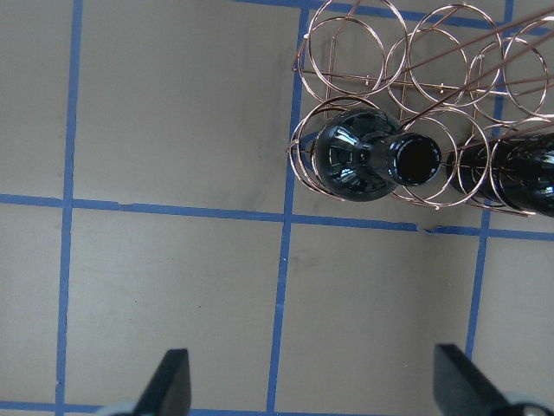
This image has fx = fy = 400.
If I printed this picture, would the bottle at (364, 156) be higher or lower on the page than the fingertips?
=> higher
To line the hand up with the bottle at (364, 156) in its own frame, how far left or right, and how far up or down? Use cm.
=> right: 4.5 cm / up: 8.3 cm
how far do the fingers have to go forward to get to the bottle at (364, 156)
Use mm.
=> 115 mm
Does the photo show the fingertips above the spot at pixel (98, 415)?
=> yes
